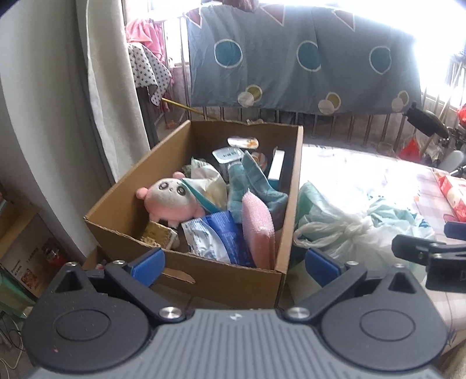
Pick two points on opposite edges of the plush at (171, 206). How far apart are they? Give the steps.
Real span ~ 8.6 cm
Endpoints: (159, 180), (179, 223)
Apparent span = sqrt((179 - 159)**2 + (223 - 180)**2) = 47 px
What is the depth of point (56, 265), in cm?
58.2
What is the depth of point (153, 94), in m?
0.994
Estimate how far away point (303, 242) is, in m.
0.249
